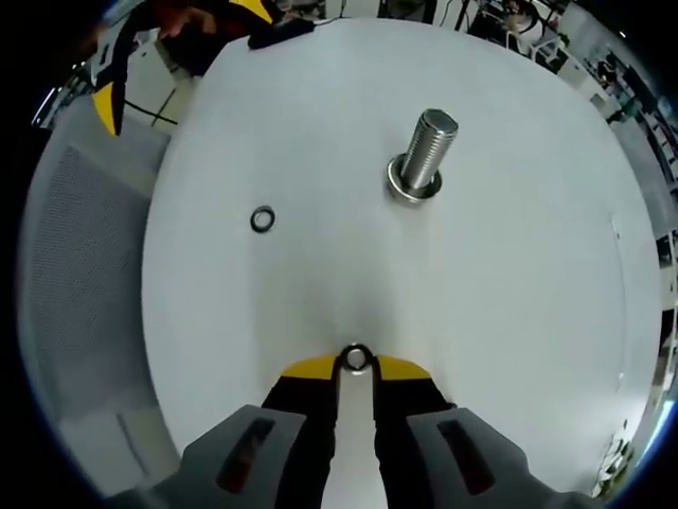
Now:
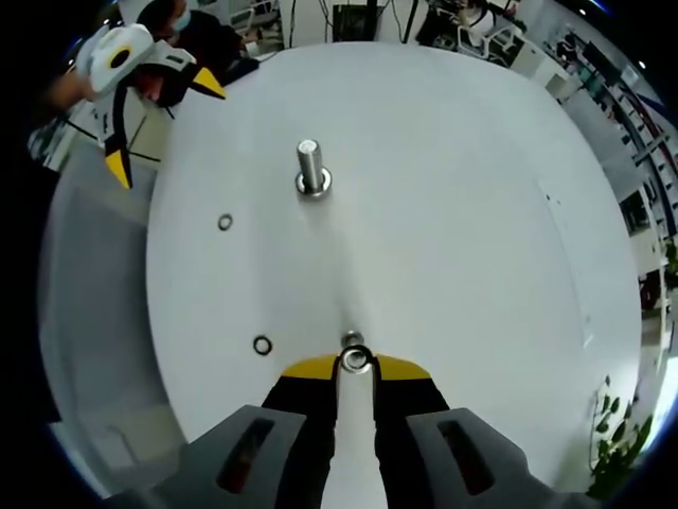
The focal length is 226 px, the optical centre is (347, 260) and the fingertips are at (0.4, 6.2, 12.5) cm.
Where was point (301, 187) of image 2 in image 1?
[395, 182]
